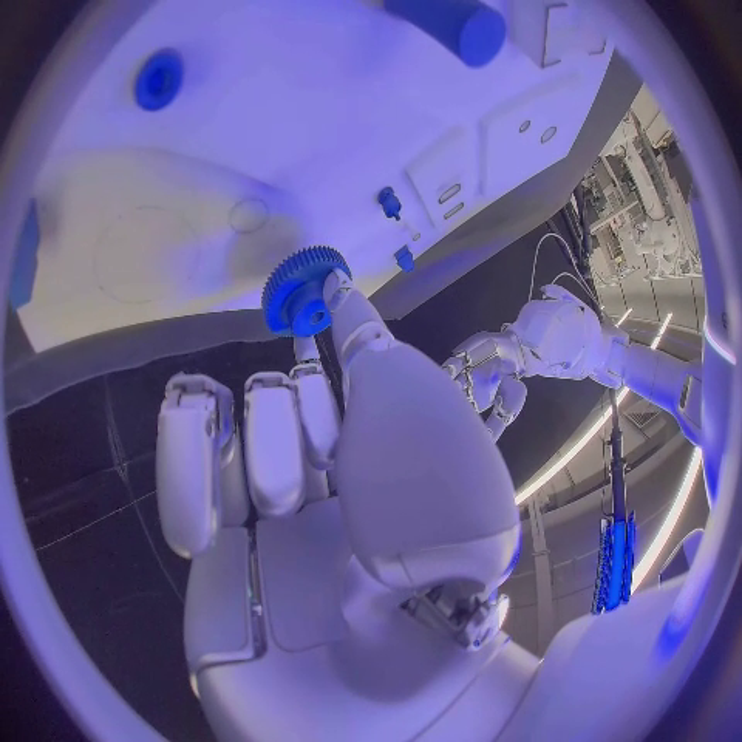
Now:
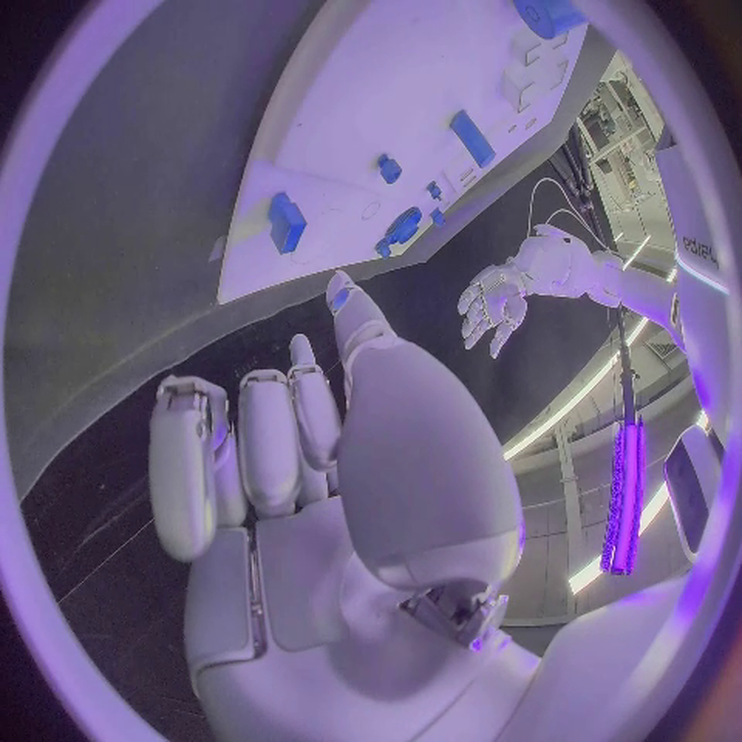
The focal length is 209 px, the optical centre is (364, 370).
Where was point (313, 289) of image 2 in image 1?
[207, 339]
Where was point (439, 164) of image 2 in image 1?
[398, 153]
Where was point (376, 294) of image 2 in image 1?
hidden
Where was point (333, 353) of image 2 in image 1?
hidden
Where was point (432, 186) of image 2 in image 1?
[386, 196]
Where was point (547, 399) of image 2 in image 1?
[522, 478]
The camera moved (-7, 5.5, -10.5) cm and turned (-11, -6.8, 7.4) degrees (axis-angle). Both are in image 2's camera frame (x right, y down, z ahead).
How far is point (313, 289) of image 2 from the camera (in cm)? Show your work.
Same point in image 1: (207, 339)
Lens distortion: too large to triangulate
Depth ≈ 29.9 cm
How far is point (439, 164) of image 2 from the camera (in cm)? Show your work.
Same point in image 1: (398, 153)
Lens distortion: too large to triangulate
Depth ≈ 18.8 cm
